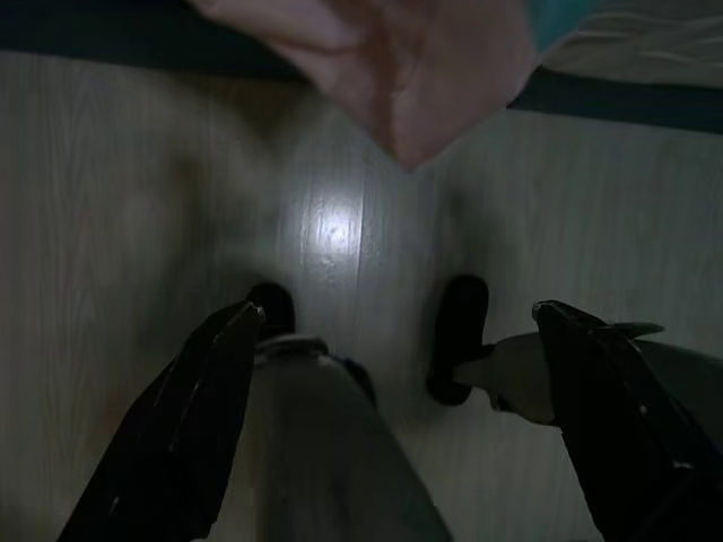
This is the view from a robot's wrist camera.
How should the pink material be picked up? Pinch a fold near its hanging corner gently and lift slowly so it doesn't snag or slip.
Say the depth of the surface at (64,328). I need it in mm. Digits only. 593
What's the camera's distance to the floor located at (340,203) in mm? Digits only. 632
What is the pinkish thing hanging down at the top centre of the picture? It looks like a piece of soft pink fabric with a pointed corner hanging down.
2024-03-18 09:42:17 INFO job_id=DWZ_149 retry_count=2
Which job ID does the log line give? DWZ_149
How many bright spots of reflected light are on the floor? There is one bright spot of reflected light on the floor.
